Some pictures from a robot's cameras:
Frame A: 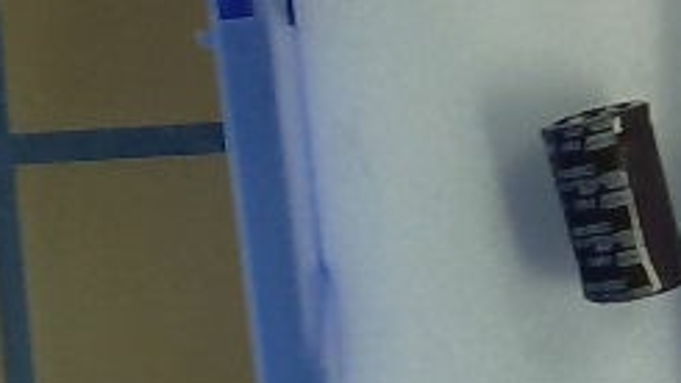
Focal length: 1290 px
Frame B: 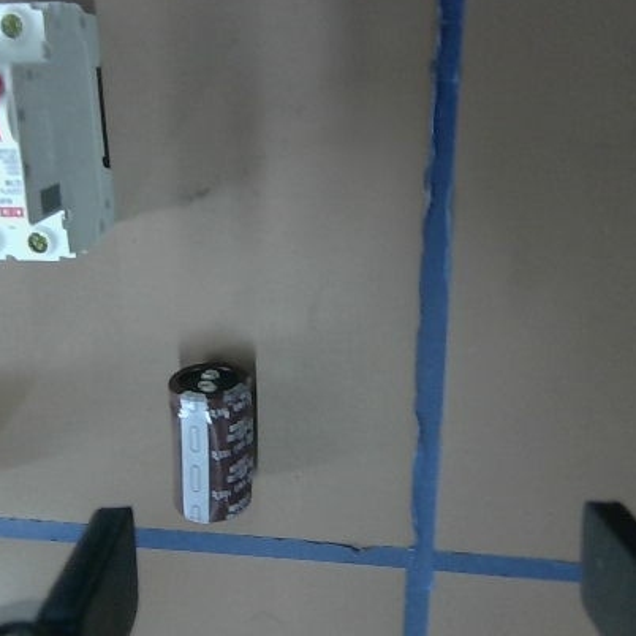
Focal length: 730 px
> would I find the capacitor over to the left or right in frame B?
left
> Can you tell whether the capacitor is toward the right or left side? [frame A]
right
